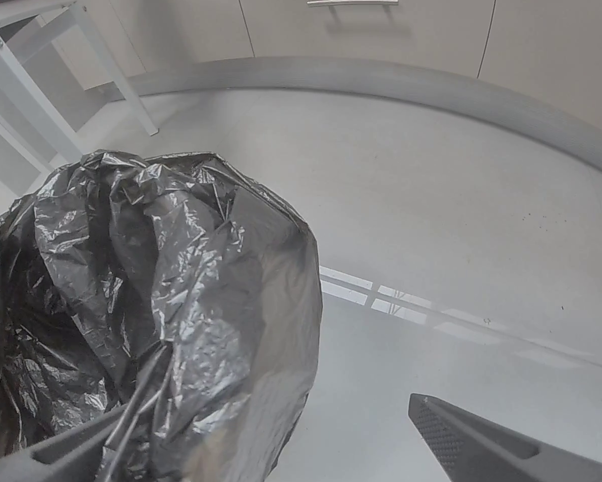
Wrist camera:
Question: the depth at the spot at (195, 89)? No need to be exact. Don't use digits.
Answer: Seventy-three centimetres.

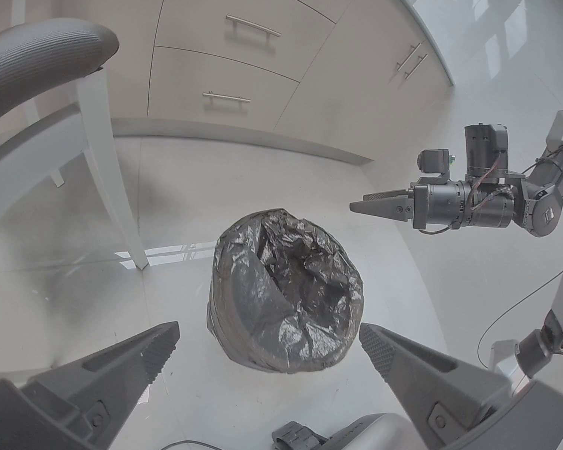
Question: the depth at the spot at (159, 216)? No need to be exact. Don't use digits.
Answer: Forty-six centimetres.

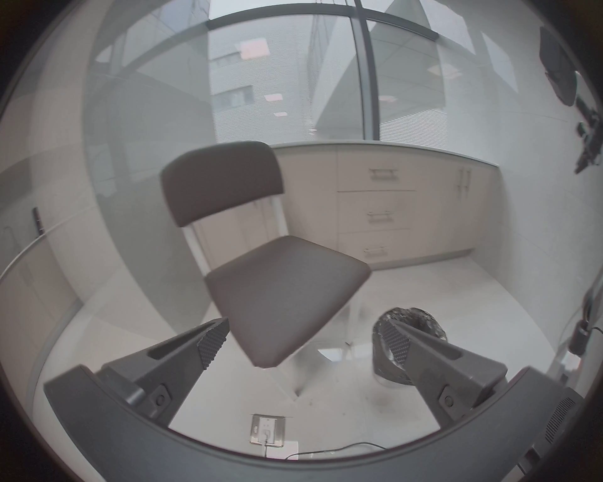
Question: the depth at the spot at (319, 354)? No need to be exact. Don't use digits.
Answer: Sixty-one centimetres.

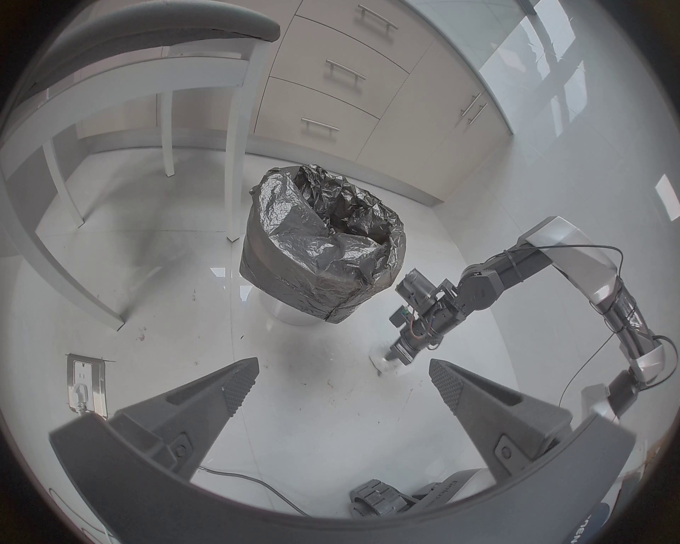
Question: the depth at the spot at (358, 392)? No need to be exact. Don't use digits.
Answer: Thirty-seven centimetres.

